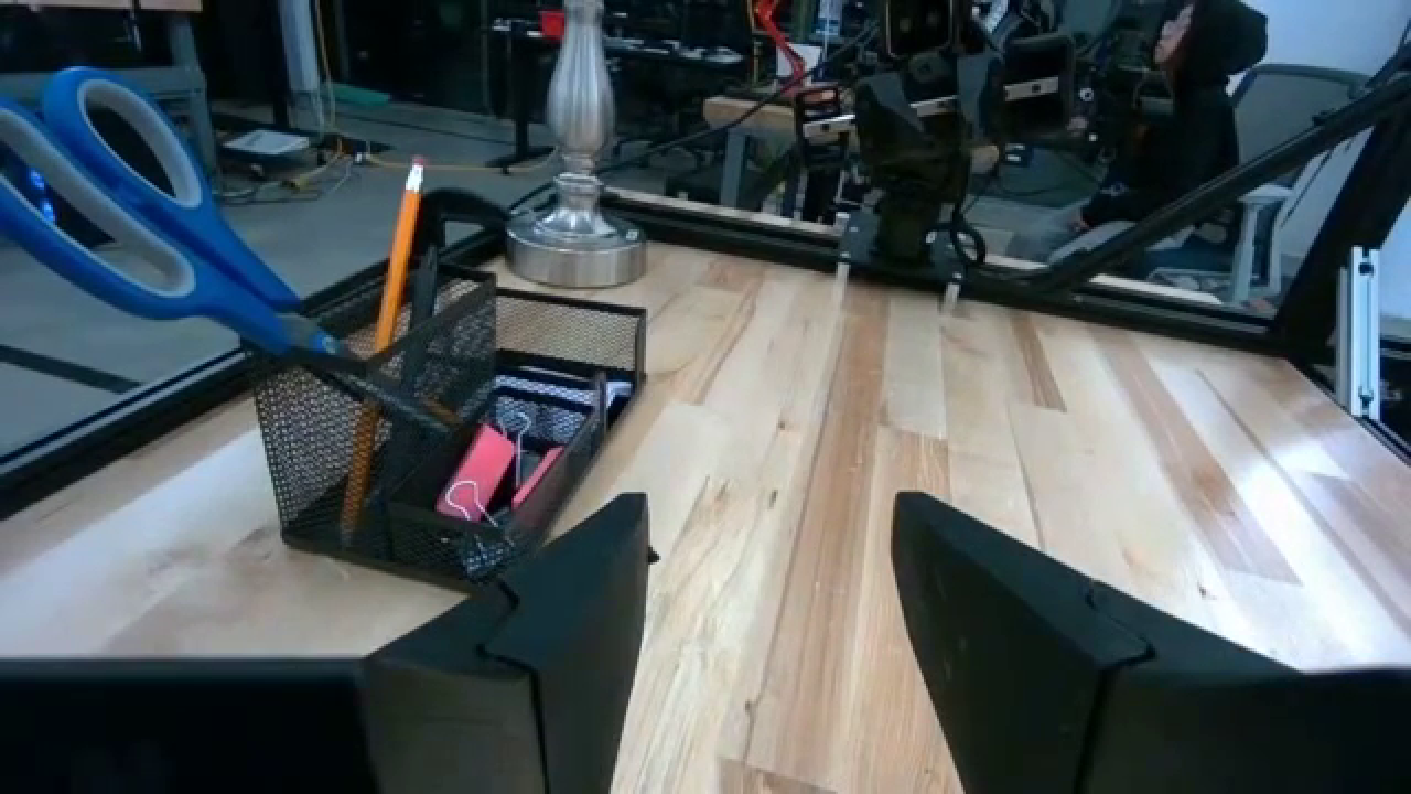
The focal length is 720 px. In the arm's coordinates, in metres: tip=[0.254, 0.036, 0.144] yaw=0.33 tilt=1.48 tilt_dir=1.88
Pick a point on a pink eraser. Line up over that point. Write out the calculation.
Pink eraser: pixel (488, 459)
Spot straight below the gripper: below the image
Error right in the image ~ -0.099 m
Error up in the image ~ 0.196 m
Image right, in the arm's axes = (cos(yaw), sin(yaw)) = (cos(0.33), sin(0.33)) = (0.946, 0.324)
Image up, in the arm's axes = (-sin(yaw), cos(yaw)) = (-0.324, 0.946)
Move = error right * image right + error up * image up = -0.099 * (0.946, 0.324) + 0.196 * (-0.324, 0.946) = (-0.157, 0.153) m
Target = tip + move = (0.254, 0.036) + (-0.157, 0.153) = (0.097, 0.189) m
Distance to move = sqrt((-0.157)**2 + 0.153**2) = 0.219 m
Lined up to begin with (within 0.02 m)? 0.219 >= 0.02, so no
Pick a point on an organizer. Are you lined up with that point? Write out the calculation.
Organizer: pixel (516, 353)
Spot straight below the gripper: below the image
Error right in the image ~ -0.118 m
Error up in the image ~ 0.331 m
Image right, in the arm's axes = (cos(yaw), sin(yaw)) = (cos(0.33), sin(0.33)) = (0.946, 0.324)
Image up, in the arm's axes = (-sin(yaw), cos(yaw)) = (-0.324, 0.946)
Move = error right * image right + error up * image up = -0.118 * (0.946, 0.324) + 0.331 * (-0.324, 0.946) = (-0.219, 0.275) m
Target = tip + move = (0.254, 0.036) + (-0.219, 0.275) = (0.035, 0.311) m
Distance to move = sqrt((-0.219)**2 + 0.275**2) = 0.352 m
Lined up (within 0.02 m)? 0.352 >= 0.02, so no
